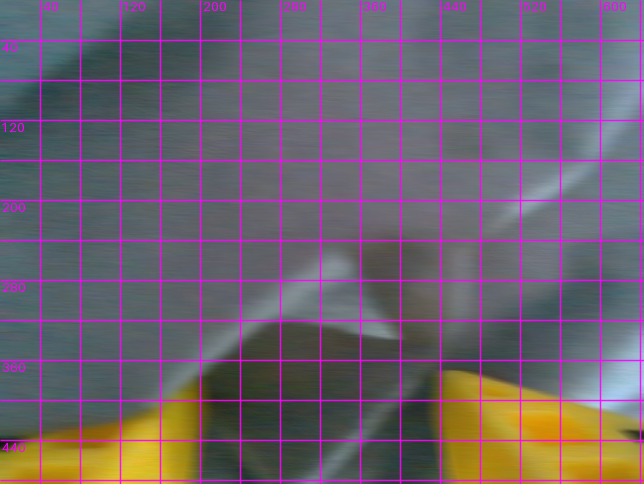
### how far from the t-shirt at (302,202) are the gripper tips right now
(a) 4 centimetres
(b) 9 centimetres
(a)

